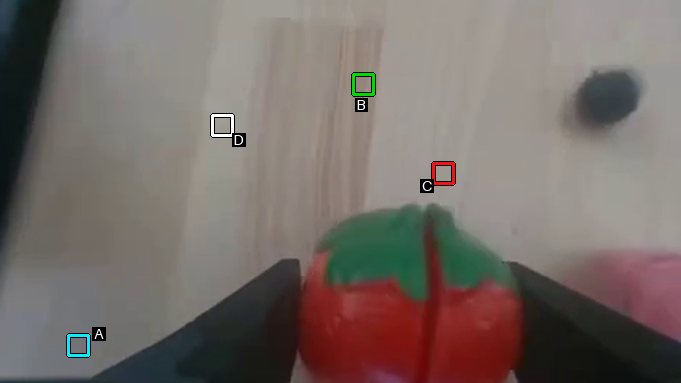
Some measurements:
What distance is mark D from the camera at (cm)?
Close to 12.9 cm.

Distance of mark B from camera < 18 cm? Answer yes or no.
Yes.

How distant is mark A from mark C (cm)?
The distance is about 10.0 cm.

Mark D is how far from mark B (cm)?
My estimate is 3.9 cm.

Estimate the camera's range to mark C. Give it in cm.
It's 12.3 cm away.

